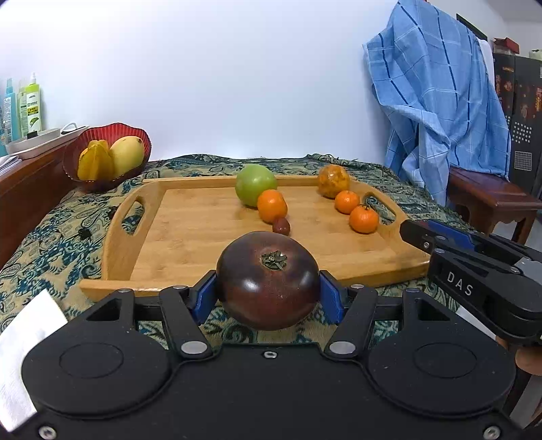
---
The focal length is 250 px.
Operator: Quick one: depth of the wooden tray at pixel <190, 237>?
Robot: 0.293 m
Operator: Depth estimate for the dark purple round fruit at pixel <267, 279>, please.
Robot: 0.127 m
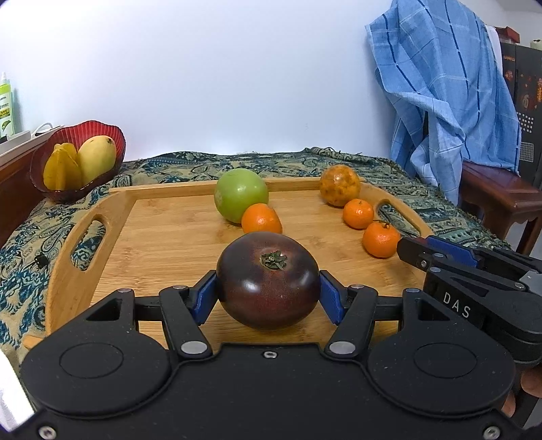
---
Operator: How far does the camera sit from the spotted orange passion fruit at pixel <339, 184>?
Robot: 0.301 m
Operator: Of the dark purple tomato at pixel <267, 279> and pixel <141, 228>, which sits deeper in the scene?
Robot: Pixel <141, 228>
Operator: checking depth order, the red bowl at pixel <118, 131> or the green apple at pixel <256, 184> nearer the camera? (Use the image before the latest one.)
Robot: The green apple
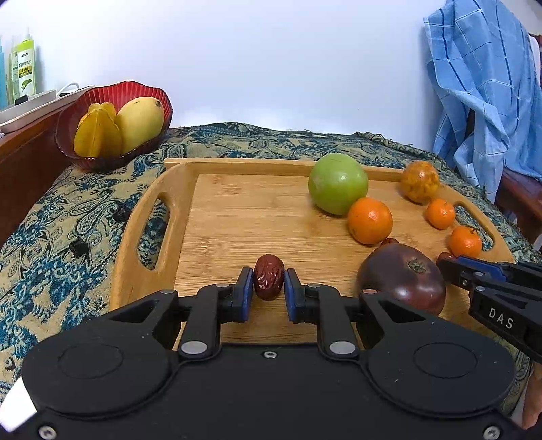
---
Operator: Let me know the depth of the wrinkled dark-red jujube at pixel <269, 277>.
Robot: 0.147 m
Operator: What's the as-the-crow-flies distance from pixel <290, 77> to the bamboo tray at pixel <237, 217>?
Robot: 0.467 m
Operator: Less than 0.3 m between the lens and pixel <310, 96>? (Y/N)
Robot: N
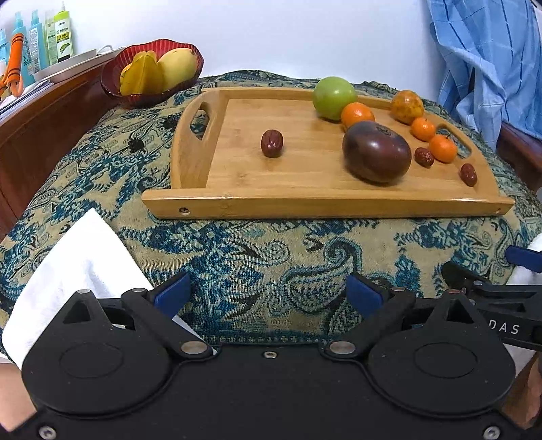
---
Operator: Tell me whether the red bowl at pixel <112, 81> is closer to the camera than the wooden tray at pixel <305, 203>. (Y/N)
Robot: N
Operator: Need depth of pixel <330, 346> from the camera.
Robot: 0.060 m
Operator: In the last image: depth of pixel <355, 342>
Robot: 0.061 m
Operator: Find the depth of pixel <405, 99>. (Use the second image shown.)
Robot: 0.547 m
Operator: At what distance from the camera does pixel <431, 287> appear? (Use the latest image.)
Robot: 0.162 m
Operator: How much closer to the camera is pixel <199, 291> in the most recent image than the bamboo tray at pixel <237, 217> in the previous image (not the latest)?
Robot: 0.081 m
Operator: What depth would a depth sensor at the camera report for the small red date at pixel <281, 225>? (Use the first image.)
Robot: 0.294 m
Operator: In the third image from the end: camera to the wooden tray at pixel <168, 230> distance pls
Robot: 0.265 m
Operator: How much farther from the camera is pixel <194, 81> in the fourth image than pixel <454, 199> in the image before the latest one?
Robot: 0.169 m
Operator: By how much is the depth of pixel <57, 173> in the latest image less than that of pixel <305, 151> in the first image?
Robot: 0.530 m
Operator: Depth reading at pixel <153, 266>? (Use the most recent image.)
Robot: 0.164 m
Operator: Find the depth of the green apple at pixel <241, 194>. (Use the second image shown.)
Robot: 0.253 m
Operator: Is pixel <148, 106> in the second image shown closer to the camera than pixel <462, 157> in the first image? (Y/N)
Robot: Y
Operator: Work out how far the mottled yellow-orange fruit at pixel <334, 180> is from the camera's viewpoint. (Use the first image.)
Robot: 0.383 m
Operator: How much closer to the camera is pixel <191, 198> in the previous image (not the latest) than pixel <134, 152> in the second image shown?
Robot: 0.354 m
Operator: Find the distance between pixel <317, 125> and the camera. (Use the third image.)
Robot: 0.633 m
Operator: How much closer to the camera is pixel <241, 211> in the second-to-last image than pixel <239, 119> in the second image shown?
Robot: 0.391 m
